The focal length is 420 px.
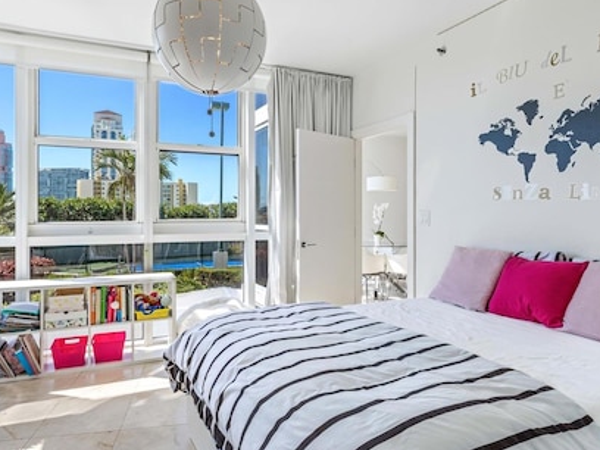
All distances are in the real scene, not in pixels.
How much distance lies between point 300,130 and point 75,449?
117 inches

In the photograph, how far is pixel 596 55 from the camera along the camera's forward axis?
7.95 feet

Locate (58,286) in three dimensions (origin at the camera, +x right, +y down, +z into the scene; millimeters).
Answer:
(-1881, 473, 3199)

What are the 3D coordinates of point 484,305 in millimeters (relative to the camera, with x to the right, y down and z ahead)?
(1111, 485, 2640)

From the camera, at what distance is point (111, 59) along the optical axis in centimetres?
361

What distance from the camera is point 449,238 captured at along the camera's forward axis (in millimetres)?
3311

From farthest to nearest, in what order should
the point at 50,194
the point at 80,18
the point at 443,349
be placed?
the point at 50,194
the point at 80,18
the point at 443,349

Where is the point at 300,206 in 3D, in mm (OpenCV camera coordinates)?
(-2, -174, 4016)

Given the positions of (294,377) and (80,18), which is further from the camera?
(80,18)

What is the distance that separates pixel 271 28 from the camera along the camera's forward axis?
3.25 meters

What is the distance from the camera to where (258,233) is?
4.26 meters

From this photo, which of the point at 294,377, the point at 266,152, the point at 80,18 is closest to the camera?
the point at 294,377

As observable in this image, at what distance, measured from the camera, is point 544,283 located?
7.81 feet

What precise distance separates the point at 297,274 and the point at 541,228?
6.82 feet

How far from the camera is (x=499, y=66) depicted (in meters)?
2.93

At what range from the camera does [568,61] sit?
2544mm

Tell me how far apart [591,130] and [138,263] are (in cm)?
351

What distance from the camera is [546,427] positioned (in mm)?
1204

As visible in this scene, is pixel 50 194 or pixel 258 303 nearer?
pixel 50 194

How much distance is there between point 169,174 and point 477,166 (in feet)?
8.63

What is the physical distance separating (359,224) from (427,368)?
114 inches

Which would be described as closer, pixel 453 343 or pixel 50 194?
pixel 453 343

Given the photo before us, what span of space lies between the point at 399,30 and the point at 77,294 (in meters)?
3.29
